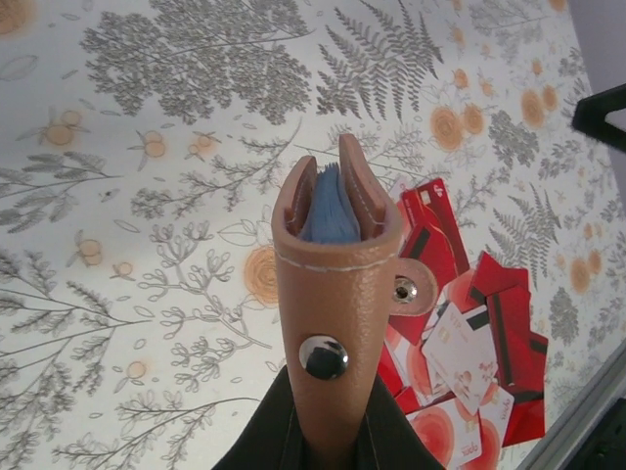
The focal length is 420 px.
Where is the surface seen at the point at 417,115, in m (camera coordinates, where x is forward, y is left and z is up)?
(0.359, -0.089, 0.102)

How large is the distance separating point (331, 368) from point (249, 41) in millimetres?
269

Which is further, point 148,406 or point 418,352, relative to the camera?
point 418,352

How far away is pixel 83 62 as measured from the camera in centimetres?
22.9

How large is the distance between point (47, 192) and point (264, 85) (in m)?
0.147

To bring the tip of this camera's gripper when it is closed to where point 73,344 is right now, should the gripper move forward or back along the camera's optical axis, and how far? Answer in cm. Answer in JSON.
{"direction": "forward", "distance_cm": 12.1}

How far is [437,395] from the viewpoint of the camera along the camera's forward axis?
0.341 meters

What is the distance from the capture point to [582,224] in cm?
48.9

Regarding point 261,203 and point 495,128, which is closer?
point 261,203

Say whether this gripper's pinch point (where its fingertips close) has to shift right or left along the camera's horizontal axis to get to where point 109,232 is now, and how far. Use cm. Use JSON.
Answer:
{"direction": "left", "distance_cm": 11.3}

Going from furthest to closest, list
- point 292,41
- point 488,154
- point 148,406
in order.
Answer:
point 488,154, point 292,41, point 148,406

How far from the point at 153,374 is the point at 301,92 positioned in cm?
20.6

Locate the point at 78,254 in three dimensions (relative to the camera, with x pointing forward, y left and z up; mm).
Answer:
(221, 121, -10)

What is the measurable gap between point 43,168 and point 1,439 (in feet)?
0.426

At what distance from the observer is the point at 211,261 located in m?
0.257

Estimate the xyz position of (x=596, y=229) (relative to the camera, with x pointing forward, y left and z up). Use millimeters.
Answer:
(504, -345, 7)

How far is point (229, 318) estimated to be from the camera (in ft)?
0.851

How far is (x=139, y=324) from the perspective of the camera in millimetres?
233

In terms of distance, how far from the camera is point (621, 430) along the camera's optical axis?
46.9cm

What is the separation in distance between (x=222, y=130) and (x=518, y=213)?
311 mm

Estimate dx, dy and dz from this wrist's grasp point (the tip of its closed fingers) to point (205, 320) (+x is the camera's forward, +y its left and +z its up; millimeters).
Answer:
(157, 67, -16)

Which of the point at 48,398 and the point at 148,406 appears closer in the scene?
the point at 48,398

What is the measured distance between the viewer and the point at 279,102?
0.290 metres

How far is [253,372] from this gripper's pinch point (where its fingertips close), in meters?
0.182

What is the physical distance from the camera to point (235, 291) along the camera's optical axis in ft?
0.862

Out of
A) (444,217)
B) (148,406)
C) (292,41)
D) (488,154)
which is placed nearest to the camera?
(148,406)

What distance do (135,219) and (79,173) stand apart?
3.6cm
